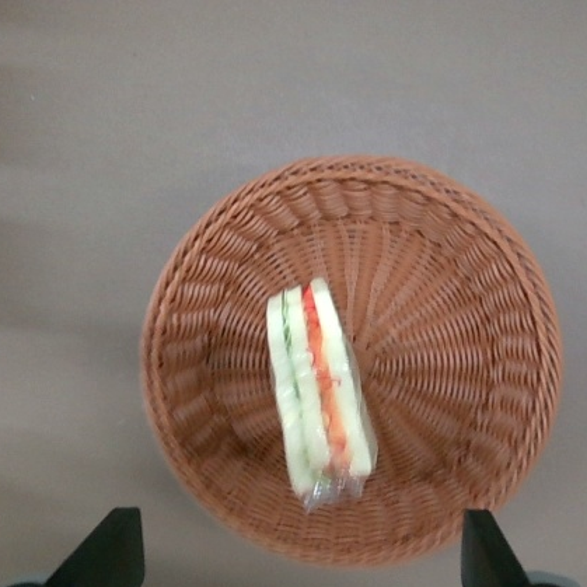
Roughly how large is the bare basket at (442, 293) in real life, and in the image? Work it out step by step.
True size ≈ 28.9 cm
Edge pixels: (161, 442), (542, 279)
Size in pixels = √((542 − 161)² + (442 − 279)²) = 414 px
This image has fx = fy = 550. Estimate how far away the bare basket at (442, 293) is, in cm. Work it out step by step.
Distance = focal length × true size / size in pixels = 550 × 28.9 / 414 = 38.4 cm
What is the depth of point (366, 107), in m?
0.403
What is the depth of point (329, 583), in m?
0.461
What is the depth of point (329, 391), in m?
0.337
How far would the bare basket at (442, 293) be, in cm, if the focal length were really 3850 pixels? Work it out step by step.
Distance = focal length × true size / size in pixels = 3850 × 28.9 / 414 = 268.8 cm
